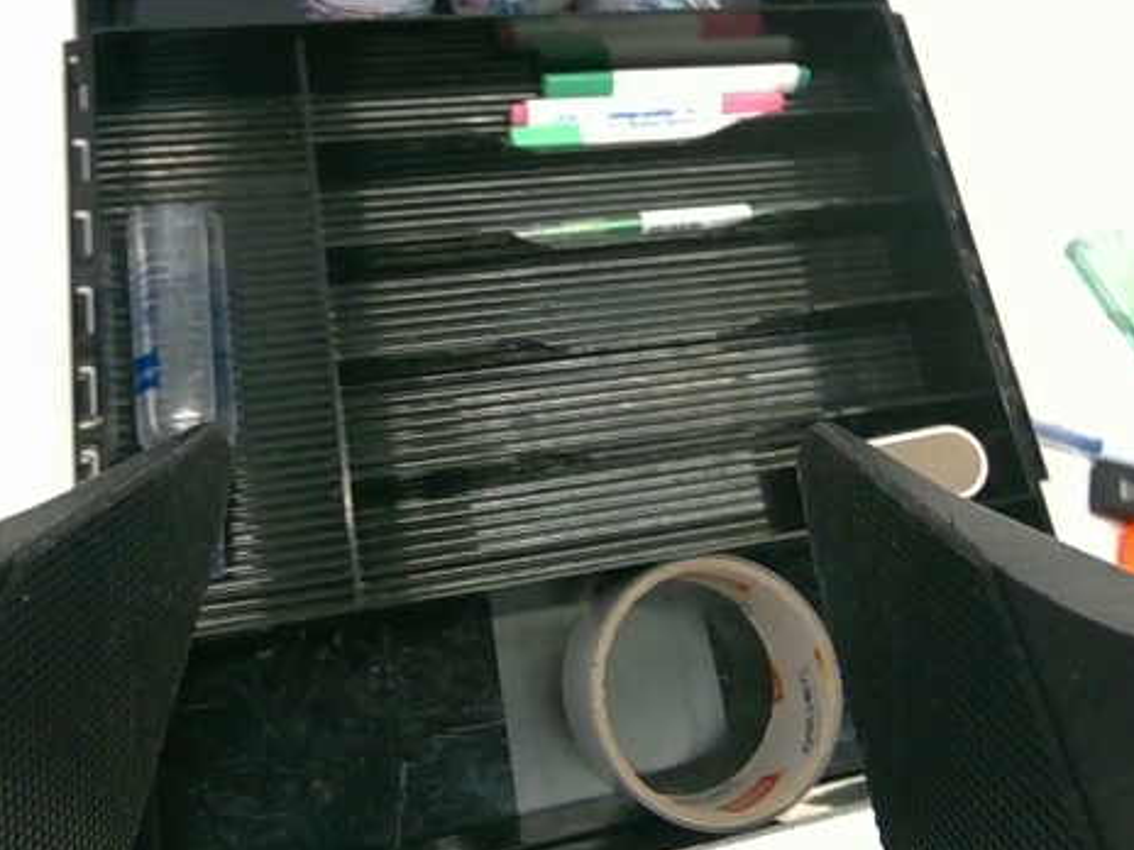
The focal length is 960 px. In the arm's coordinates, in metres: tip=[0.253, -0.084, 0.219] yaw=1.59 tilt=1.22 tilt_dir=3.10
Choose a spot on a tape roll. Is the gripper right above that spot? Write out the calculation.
Tape roll: at (793, 753)
Going straight down, the gripper lands at: (426, 611)
Gap right in the image ≈ 0.123 m
Gap up in the image ≈ -0.047 m
Image right, in the arm's axes = (cos(yaw), sin(yaw)) = (cos(1.59), sin(1.59)) = (-0.019, 1.000)
Image up, in the arm's axes = (-sin(yaw), cos(yaw)) = (-1.000, -0.019)
Move = gap right × image right + gap up × image up = 0.123 × (-0.019, 1.000) + (-0.047) × (-1.000, -0.019) = (0.045, 0.124) m
New position = tip + move = (0.253, -0.084) + (0.045, 0.124) = (0.298, 0.040) m
Distance to move = √(0.045² + 0.124²) = 0.132 m
Lined up (within 0.02 m)? 0.132 ≥ 0.02, so no
